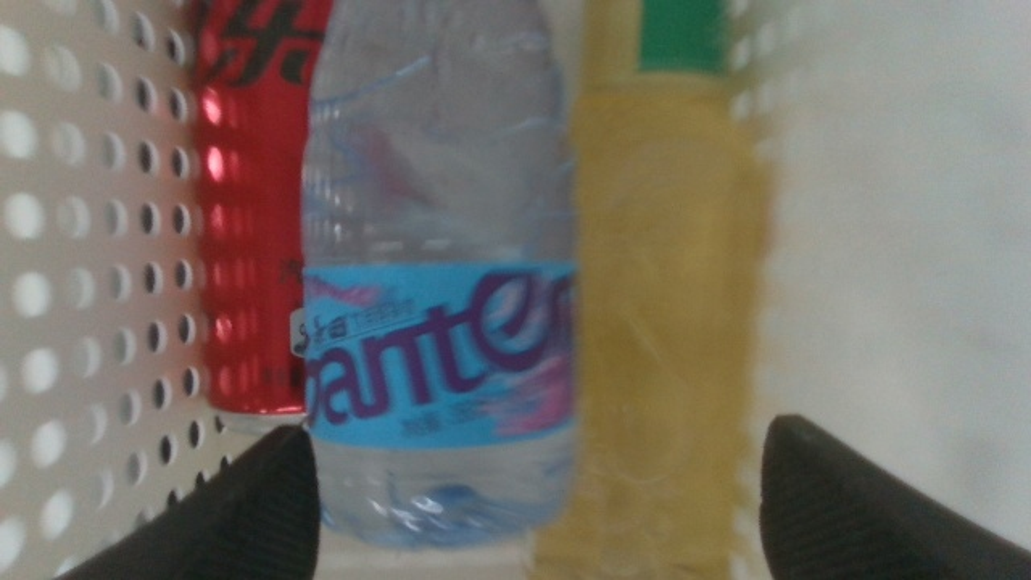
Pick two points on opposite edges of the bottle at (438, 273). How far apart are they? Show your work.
Physical span ≈ 6.0 cm
Opposite edges: (305, 274), (573, 272)
Span in the image = √((573 − 305)² + (274 − 272)²) = 268 px
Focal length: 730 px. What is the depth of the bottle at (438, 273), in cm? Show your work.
Depth = focal length × physical span / span in the image = 730 × 6.0 / 268 = 16.3 cm
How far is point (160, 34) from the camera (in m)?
0.192
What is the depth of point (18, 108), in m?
0.140
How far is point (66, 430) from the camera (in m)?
0.159
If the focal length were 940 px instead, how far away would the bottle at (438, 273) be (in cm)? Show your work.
Depth = focal length × physical span / span in the image = 940 × 6.0 / 268 = 21.0 cm
